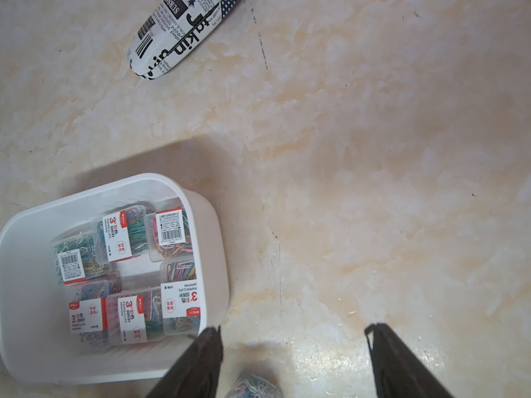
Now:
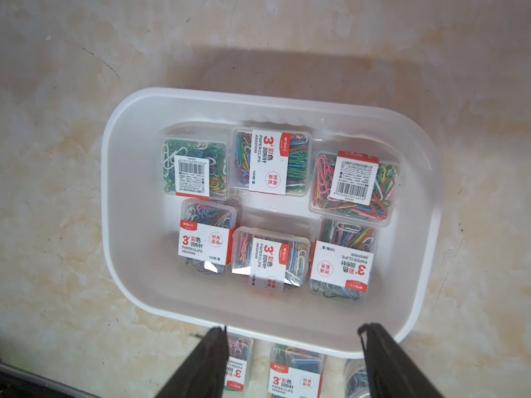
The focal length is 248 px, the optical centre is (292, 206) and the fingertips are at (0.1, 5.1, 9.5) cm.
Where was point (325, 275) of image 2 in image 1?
[172, 311]
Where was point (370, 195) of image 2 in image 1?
[183, 233]
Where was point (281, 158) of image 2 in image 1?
[122, 229]
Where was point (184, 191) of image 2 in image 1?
[68, 279]
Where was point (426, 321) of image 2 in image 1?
[280, 327]
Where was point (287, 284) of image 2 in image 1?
[148, 330]
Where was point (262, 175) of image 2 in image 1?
[114, 247]
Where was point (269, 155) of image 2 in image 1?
[115, 230]
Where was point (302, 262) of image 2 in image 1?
[159, 307]
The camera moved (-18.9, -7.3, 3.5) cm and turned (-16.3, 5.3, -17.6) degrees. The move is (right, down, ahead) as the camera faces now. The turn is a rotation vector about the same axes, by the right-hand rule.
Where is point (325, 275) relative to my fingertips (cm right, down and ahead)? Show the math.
Same point in image 1: (172, 311)
Lens distortion: small
Without the rotation = (172, 311) rotated by (16.3, -5.3, 17.6) degrees = (134, 196)
Disparity in x = 134 - 325 = -191 px
Pixels from centre = 134 - 292 = -158 px
Depth = (focal length * move right - pixels from centre * move ahead) / disparity = (248 * (-18.9) - (-158) * 3.5) / (-191) = (-4687.2 - (-553)) / (-191) = -4134.2 / (-191) = 21.6 cm
Right of the camera: about 2.9 cm
Down from the camera: about 5.6 cm
Offset = (right, down, depth) - fingertips = (2.9, 5.6, 21.6) - (0.1, 5.1, 9.5) = (2.8, 0.5, 12.1) cm
Between the fingers? no
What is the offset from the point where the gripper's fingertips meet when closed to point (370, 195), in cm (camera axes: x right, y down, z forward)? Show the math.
Same point in image 1: (183, 233)
Lens distortion: small
Without the rotation = (183, 233) rotated by (16.3, -5.3, 17.6) degrees = (159, 121)
Disparity in x = 159 - 370 = -211 px
Pixels from centre = 159 - 292 = -133 px
Depth = (focal length * move right - pixels from centre * move ahead) / disparity = (248 * (-18.9) - (-133) * 3.5) / (-211) = (-4687.2 - (-465.5)) / (-211) = -4221.7 / (-211) = 20.0 cm
Right of the camera = (x - centre x) * depth / focal length = (370 - 292) * 20.0 / 248 = 6.3 cm
Down from the camera = (y - centre y) * depth / focal length = (195 - 206) * 20.0 / 248 = -0.9 cm
Offset = (right, down, depth) - fingertips = (6.3, -0.9, 20.0) - (0.1, 5.1, 9.5) = (6.2, -6.0, 10.5) cm
Between the fingers? no
